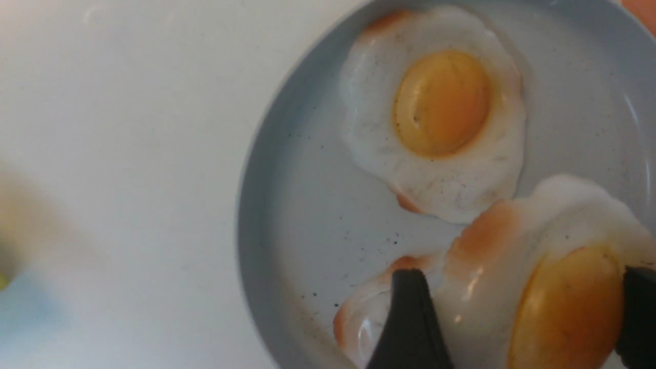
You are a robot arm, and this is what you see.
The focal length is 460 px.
[request] Depth estimate for the surface at (109, 93), please.
[reply] 15.6 centimeters
[request] Compute the depth of the surface at (148, 212) in camera coordinates.
[reply] 16.5 centimeters
[request] quick check: the surface at (564, 189) or the surface at (95, 190) closer to cam?
[reply] the surface at (564, 189)
[request] Find the depth of the surface at (269, 45).
[reply] 16.2 centimeters
[request] Distance of the surface at (136, 23) from the lens?
[reply] 15.3 centimeters
[request] Check whether the distance from the camera to the surface at (98, 116) exceeds 30 centimeters.
[reply] nope
[request] The surface at (109, 93) from the surface at (148, 212), distance?
[reply] 4.2 centimeters
